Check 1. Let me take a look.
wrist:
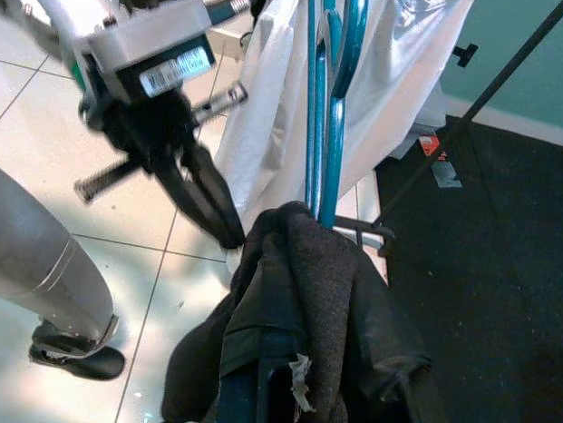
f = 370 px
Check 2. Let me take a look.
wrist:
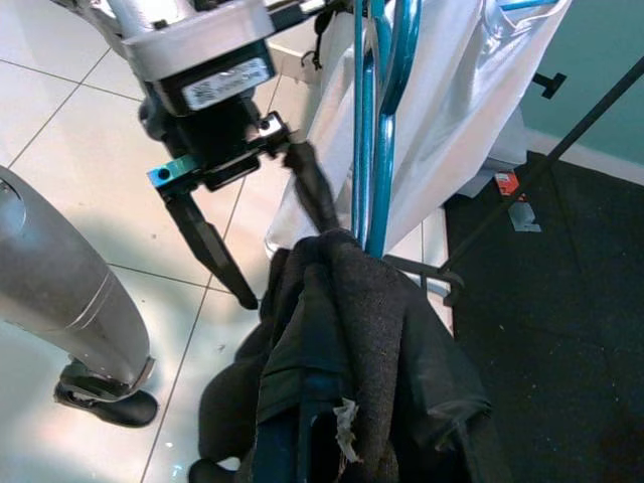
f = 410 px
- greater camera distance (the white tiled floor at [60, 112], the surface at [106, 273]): white tiled floor at [60, 112]
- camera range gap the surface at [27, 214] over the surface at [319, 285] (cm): 21.0
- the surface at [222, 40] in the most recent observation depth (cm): 14.6
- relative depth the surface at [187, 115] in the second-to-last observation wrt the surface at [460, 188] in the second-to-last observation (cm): -103.0
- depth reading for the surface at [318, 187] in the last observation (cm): 24.3
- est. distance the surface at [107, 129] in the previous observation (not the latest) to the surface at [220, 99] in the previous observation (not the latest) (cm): 9.0
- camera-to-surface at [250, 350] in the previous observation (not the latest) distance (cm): 6.3
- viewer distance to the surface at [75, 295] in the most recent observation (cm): 35.0
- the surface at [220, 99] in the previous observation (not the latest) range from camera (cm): 28.3
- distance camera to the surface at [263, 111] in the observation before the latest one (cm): 45.7
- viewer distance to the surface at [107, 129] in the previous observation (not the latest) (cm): 22.8
